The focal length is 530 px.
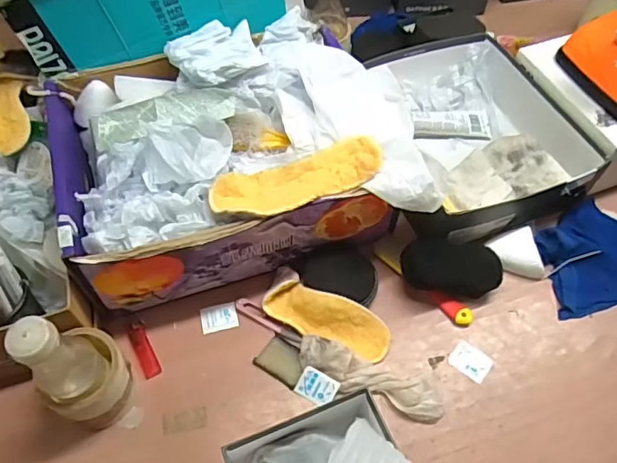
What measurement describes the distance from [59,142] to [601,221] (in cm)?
73.2

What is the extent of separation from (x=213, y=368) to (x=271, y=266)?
0.15 m

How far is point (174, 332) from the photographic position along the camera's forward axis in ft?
2.19

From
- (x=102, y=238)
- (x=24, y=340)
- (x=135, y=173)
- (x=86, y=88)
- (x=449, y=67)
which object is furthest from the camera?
(x=449, y=67)

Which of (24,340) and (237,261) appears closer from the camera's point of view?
(24,340)

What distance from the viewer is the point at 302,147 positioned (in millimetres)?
654

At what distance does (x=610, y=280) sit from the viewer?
700 millimetres

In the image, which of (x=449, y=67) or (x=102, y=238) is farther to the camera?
(x=449, y=67)

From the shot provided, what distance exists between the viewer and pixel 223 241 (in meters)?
0.61

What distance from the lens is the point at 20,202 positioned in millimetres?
665

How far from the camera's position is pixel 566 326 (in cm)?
68.0

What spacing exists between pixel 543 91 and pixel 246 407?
1.997ft

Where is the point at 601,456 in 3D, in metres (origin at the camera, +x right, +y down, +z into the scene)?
(0.323, 0.248, 0.587)

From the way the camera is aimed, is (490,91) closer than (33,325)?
No

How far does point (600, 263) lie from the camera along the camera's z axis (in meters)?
0.71

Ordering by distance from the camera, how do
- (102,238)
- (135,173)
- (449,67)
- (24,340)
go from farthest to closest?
(449,67) > (135,173) > (102,238) > (24,340)

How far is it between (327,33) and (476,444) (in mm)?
579

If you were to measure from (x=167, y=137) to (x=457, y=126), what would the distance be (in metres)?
0.45

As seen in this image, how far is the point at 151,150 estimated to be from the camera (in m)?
0.63

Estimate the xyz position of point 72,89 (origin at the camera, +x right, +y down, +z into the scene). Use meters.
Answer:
(-0.326, -0.196, 0.735)

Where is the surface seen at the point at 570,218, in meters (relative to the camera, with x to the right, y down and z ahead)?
(0.370, -0.019, 0.752)

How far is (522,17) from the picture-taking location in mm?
1023

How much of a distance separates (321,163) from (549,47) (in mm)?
429
